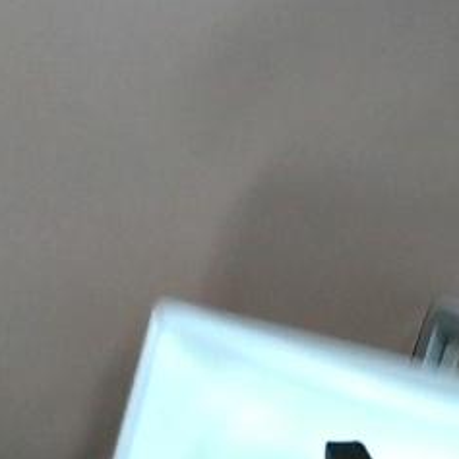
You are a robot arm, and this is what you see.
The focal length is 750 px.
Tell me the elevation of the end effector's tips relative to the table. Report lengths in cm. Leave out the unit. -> 19.0
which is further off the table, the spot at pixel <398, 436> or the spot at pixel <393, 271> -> spot at pixel <398, 436>
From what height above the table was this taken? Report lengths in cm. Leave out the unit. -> 34.7
